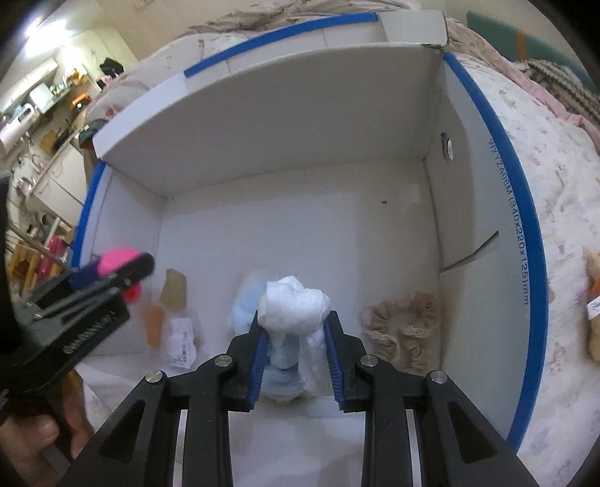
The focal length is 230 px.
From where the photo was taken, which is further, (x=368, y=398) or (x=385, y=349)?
(x=385, y=349)

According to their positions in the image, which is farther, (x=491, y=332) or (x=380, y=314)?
(x=380, y=314)

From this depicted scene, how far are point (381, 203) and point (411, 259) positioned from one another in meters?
0.06

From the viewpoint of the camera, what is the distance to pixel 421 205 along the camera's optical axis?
0.17 metres

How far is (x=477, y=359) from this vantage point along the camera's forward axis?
87 millimetres

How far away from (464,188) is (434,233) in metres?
0.06

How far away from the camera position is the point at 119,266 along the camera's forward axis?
0.13 metres

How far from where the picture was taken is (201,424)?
0.05 metres

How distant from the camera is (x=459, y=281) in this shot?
12.5cm

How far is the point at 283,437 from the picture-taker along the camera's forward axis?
15.3 cm

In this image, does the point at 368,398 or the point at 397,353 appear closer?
the point at 368,398

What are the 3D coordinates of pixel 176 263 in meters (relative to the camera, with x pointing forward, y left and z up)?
(0.247, 0.145, -0.004)

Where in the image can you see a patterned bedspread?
(554, 180)

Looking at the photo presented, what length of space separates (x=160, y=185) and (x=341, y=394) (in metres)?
0.30

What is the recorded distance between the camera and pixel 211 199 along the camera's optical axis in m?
0.25

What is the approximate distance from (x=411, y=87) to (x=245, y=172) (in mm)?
181

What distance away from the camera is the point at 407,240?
173 millimetres

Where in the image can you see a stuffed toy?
[592,299]

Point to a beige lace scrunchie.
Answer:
(403, 326)

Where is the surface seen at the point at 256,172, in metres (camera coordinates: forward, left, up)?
(0.229, 0.044, 0.093)
